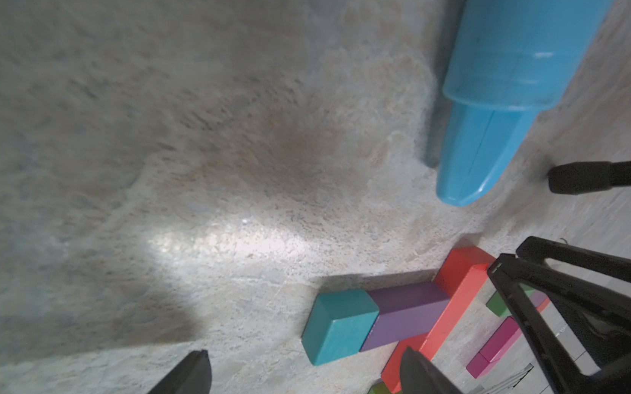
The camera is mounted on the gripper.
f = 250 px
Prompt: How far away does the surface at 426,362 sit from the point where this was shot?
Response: about 7.9cm

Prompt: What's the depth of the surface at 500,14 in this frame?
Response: about 6.9cm

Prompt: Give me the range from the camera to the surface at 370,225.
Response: about 11.1cm

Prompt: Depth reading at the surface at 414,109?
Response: about 9.4cm

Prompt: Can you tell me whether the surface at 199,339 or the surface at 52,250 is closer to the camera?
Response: the surface at 52,250

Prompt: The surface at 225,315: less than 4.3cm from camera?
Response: no

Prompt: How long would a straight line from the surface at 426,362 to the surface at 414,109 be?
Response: about 8.0cm

